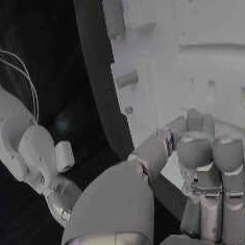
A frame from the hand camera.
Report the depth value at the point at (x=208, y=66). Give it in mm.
127mm, roughly.
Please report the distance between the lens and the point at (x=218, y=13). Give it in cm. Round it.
Maybe 10cm.
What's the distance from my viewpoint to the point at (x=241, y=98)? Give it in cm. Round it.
It's 10cm away.
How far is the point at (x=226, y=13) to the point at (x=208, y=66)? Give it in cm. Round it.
Looks like 5cm.
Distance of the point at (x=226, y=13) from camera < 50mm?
no
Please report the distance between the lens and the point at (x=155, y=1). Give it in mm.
Maybe 170mm.
